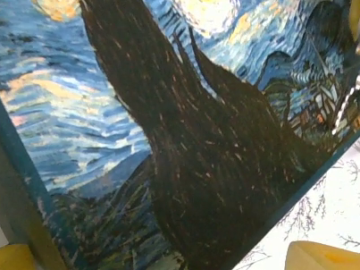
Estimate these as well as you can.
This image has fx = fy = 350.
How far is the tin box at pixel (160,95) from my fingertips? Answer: roughly 0.046 m
